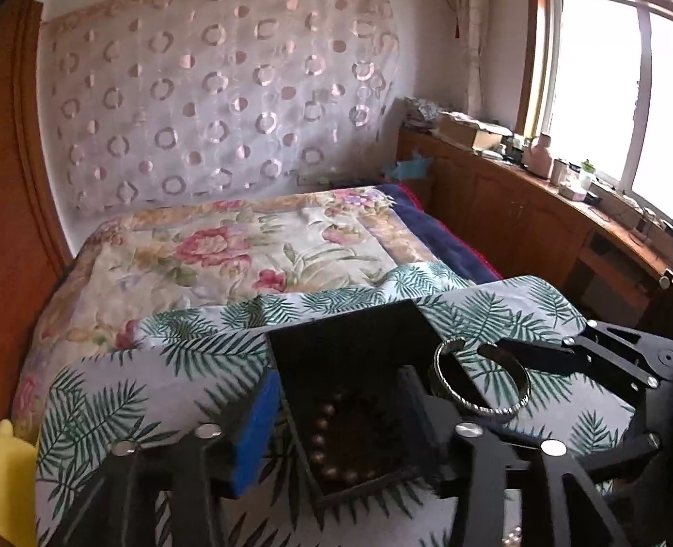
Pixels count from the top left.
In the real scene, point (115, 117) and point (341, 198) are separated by 1.50m, point to point.
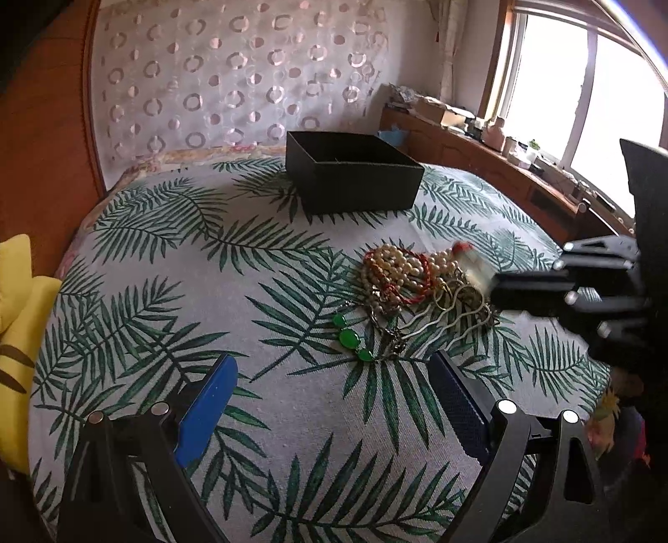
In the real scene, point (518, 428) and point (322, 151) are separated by 0.35m, point to point.
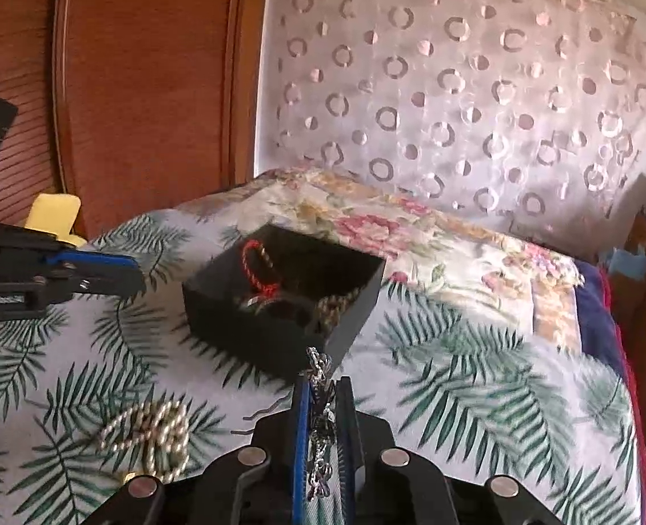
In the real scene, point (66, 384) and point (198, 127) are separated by 1.16m, point to point.
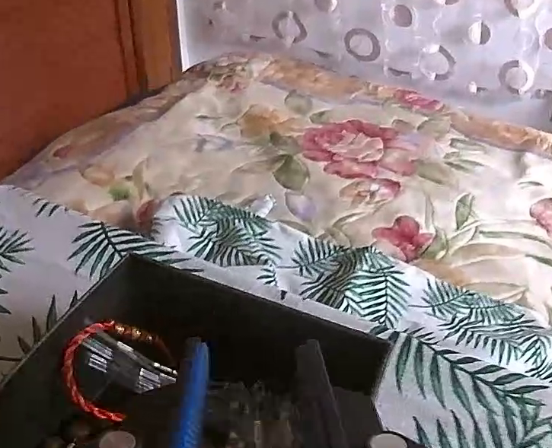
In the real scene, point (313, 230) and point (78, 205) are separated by 0.39m, point to point.
